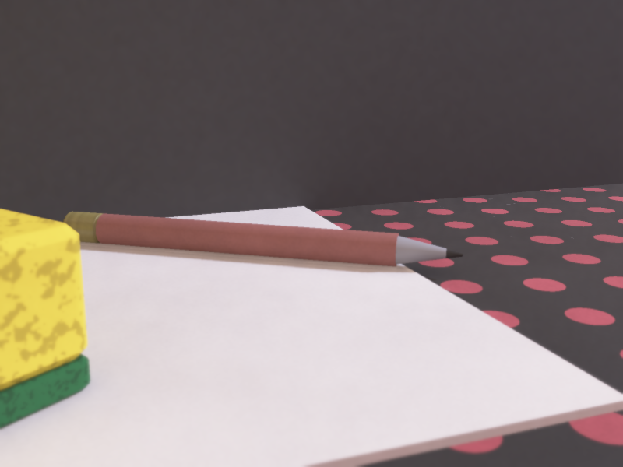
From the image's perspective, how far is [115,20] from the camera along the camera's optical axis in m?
0.227

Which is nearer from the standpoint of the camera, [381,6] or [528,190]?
[381,6]

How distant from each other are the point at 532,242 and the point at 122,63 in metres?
0.160

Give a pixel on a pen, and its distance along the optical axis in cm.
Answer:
(254,239), 19.5 cm

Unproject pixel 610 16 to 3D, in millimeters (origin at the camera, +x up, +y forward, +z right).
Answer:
(109, 323, 150)

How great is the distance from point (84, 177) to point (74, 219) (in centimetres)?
3.1

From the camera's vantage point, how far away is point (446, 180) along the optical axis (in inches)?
11.95

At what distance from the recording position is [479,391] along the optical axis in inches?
4.61

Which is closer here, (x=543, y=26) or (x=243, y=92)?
(x=243, y=92)

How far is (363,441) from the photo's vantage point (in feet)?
0.330

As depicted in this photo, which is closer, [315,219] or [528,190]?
[315,219]

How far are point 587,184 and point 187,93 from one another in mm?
221

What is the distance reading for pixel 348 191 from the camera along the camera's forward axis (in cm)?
28.2

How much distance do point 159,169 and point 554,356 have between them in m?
0.164

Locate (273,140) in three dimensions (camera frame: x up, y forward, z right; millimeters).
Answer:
(38, 262, -15)

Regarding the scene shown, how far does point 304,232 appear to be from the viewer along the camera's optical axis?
0.193 meters

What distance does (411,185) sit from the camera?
29.6cm

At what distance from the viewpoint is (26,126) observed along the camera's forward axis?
222mm
